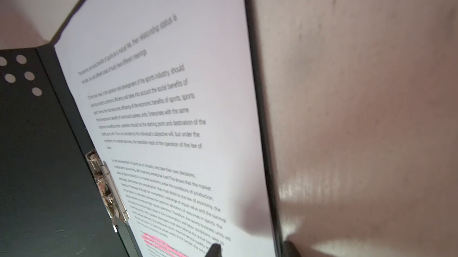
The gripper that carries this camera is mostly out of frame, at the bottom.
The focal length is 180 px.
The distance separating the metal spine clip at (110, 196) from the fingertips is 0.206 meters.
